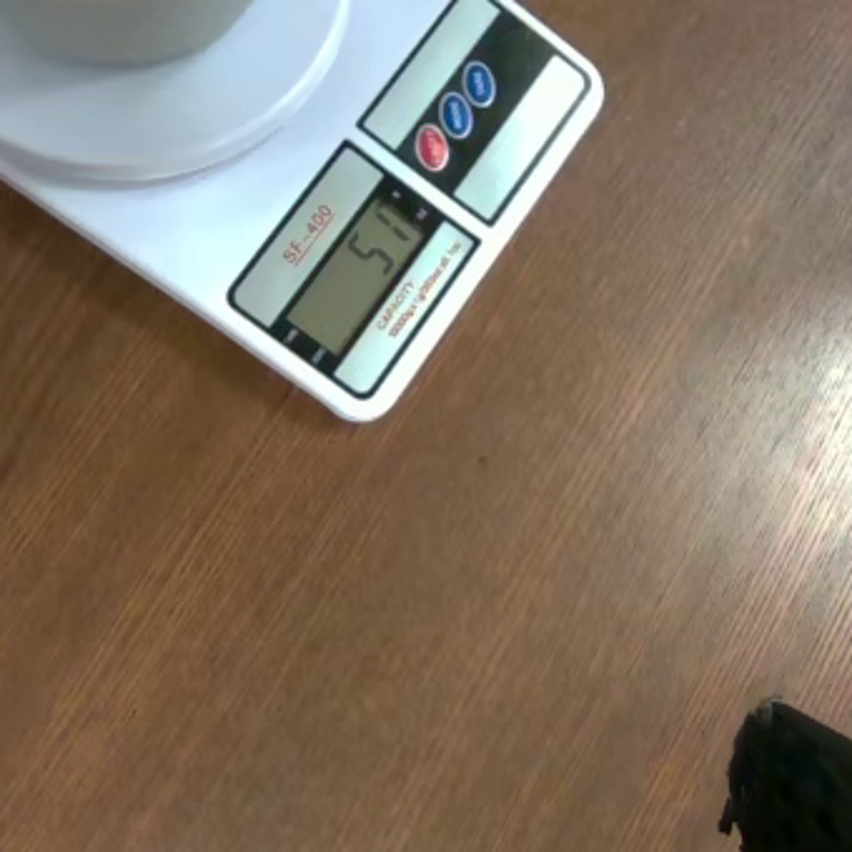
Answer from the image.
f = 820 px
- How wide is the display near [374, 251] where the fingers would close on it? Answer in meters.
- I'd put it at 0.020 meters.
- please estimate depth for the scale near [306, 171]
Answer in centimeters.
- Somewhere near 26.3 centimeters.
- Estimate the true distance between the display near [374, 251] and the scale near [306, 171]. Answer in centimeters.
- About 3.4 centimeters.
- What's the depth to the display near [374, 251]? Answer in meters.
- Roughly 0.264 meters.
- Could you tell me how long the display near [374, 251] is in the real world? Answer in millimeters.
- Best guess, 50 millimeters.
